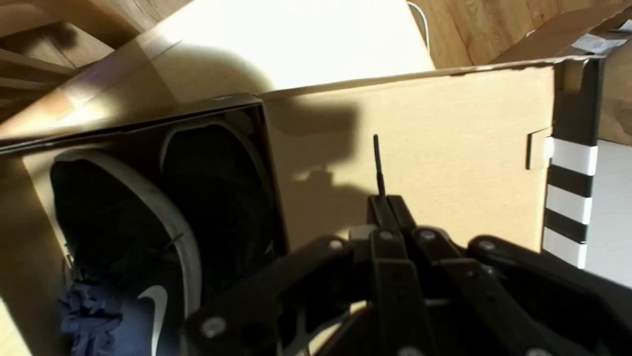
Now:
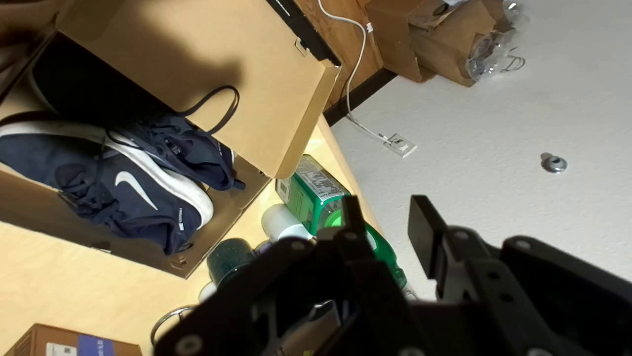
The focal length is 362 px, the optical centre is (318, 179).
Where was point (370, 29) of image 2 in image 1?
hidden
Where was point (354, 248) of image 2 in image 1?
on the gripper
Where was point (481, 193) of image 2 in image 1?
out of view
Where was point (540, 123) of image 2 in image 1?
out of view
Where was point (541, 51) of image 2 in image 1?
out of view
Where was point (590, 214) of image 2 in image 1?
out of view
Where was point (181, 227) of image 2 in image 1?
hidden
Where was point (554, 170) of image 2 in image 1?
out of view
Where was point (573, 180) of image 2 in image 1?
out of view
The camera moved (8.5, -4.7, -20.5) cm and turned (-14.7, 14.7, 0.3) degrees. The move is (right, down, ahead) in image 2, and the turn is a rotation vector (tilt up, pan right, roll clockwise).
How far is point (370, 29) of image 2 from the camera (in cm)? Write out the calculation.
Match in image 1: hidden, so can't triangulate
Depth: about 169.1 cm
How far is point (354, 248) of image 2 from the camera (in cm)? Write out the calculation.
Match in image 1: it moves with the camera, so can't triangulate
Depth: about 11.9 cm
